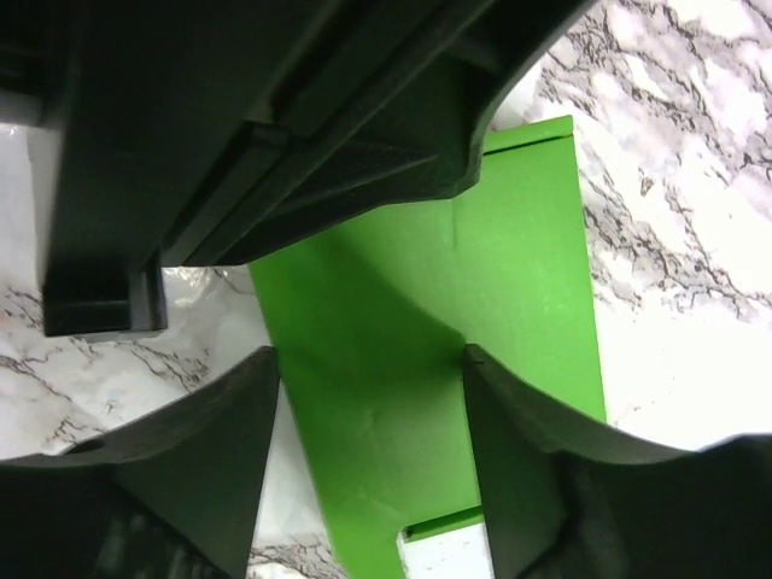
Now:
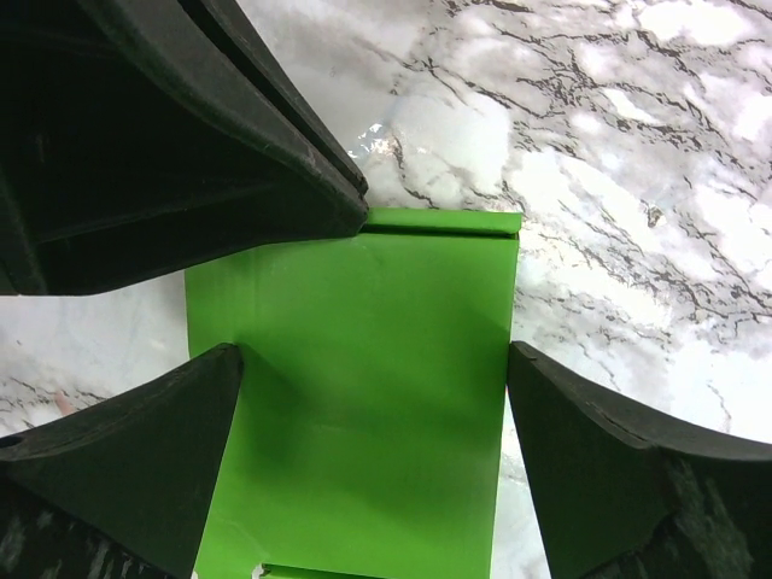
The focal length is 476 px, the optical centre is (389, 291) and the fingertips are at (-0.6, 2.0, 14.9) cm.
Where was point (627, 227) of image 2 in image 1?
[623, 192]
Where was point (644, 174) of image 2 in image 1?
[645, 144]
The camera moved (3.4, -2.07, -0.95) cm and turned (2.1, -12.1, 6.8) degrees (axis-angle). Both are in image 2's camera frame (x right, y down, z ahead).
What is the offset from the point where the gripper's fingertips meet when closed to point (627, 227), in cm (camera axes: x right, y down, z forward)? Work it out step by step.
Same point in image 1: (623, 192)
Lens distortion: small
With the camera's turn undone = (623, 192) rotated by (-2.1, 12.1, -6.8) degrees = (746, 161)
Parallax in x = 746 - 627 = 119 px
Pixels from centre = 746 - 389 = 357 px
Depth = (focal length * move right - pixels from centre * move ahead) / parallax = (476 * 3.4 - 357 * (-0.95)) / 119 = (1618.4 - (-339.15)) / 119 = 1957.55 / 119 = 16.4 cm
Right of the camera: about 8.3 cm
Down from the camera: about -2.3 cm
From the fingertips = (right, down, depth) - fingertips = (8.3, -2.3, 16.4) - (-0.6, 2.0, 14.9) = (8.9, -4.3, 1.5) cm
Is that point where the fingertips would close? no
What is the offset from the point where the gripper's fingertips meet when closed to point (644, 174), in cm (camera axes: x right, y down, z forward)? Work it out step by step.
Same point in image 1: (645, 144)
Lens distortion: small
With the camera's turn undone = (645, 144) rotated by (-2.1, 12.1, -6.8) degrees = (766, 103)
Parallax in x = 766 - 644 = 122 px
Pixels from centre = 766 - 389 = 377 px
Depth = (focal length * move right - pixels from centre * move ahead) / parallax = (476 * 3.4 - 377 * (-0.95)) / 122 = (1618.4 - (-358.15)) / 122 = 1976.55 / 122 = 16.2 cm
Right of the camera: about 8.8 cm
Down from the camera: about -4.1 cm
From the fingertips = (right, down, depth) - fingertips = (8.8, -4.1, 16.2) - (-0.6, 2.0, 14.9) = (9.4, -6.1, 1.3) cm
Is that point where the fingertips would close? no
